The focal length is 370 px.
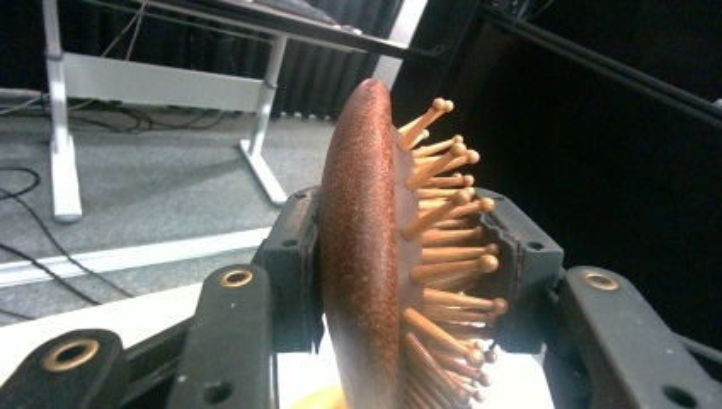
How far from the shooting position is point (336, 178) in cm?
8.1

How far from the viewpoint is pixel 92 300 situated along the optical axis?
102.6cm

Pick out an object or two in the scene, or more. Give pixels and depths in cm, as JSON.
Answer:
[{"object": "brush", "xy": [361, 256], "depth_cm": 7.3}]

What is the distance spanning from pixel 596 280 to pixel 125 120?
6.777 ft

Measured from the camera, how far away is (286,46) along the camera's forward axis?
2071mm

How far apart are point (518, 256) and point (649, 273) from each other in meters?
1.10

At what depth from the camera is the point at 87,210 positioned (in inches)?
49.26

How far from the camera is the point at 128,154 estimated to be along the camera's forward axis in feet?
5.10

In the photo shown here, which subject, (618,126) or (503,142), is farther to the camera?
(503,142)

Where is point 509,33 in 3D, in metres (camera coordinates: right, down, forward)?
(0.473, -0.545, 1.166)

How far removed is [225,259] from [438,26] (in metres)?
1.10

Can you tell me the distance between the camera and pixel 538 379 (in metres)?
0.48

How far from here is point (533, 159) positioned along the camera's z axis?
46.36 inches

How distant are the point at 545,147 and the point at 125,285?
1.34 metres

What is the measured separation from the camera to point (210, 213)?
1.44 metres

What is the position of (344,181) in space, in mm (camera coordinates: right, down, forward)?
(-3, -5, 79)

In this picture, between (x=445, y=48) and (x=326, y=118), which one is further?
(x=326, y=118)

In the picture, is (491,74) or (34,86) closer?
(491,74)
